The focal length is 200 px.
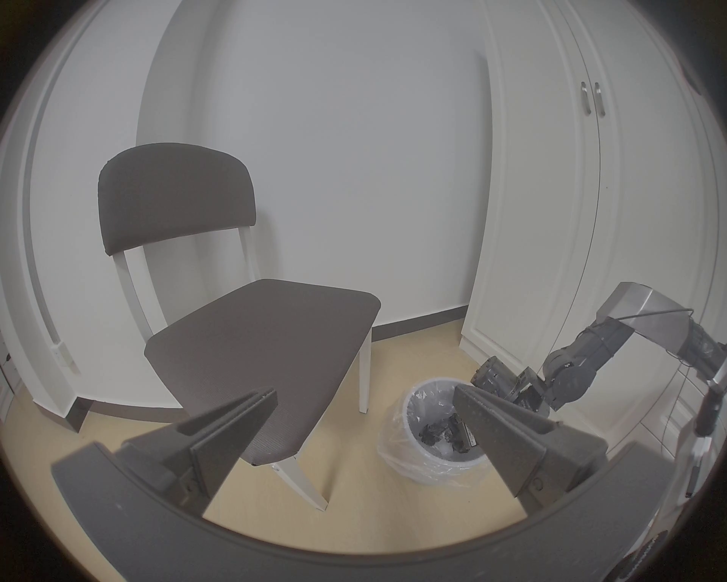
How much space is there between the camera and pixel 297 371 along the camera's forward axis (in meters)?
0.232

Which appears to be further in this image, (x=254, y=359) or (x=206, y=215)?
(x=206, y=215)

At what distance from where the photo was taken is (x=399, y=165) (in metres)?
0.682

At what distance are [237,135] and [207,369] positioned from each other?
26.73 inches

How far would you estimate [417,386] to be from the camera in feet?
1.436

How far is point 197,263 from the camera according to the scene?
54.4 cm

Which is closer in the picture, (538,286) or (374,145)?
(538,286)

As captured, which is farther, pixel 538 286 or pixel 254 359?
pixel 538 286

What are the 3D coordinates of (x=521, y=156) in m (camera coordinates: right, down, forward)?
(0.534, -0.456, 0.463)

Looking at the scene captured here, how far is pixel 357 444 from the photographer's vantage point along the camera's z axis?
1.653 feet

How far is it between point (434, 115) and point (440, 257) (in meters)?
0.651

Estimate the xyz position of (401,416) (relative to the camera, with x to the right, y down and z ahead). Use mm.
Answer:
(83, 263, 371)

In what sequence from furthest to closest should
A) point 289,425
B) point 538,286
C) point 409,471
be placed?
1. point 538,286
2. point 409,471
3. point 289,425

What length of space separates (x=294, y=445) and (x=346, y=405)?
547mm

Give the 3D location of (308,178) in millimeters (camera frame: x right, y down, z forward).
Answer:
(-183, -386, 600)

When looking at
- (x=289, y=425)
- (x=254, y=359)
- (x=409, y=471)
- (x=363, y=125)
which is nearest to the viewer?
(x=289, y=425)

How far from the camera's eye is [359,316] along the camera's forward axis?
0.366 metres

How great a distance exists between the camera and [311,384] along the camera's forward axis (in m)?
0.217

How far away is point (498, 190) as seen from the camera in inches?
23.23

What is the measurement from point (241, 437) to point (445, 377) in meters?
0.499

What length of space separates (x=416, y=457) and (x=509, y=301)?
61.6 cm

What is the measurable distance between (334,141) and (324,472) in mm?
1030

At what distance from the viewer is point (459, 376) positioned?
75.4 centimetres
